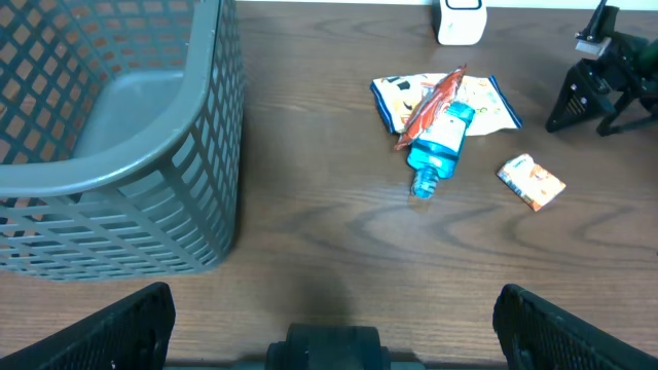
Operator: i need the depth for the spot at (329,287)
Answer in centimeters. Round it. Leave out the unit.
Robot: 41
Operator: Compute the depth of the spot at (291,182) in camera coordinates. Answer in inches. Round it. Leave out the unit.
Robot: 19
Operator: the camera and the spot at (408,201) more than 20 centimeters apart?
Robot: Yep
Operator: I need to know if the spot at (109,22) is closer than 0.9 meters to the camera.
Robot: Yep
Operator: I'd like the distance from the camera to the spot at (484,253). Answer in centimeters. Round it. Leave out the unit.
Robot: 44
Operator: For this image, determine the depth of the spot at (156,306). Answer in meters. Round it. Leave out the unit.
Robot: 0.09
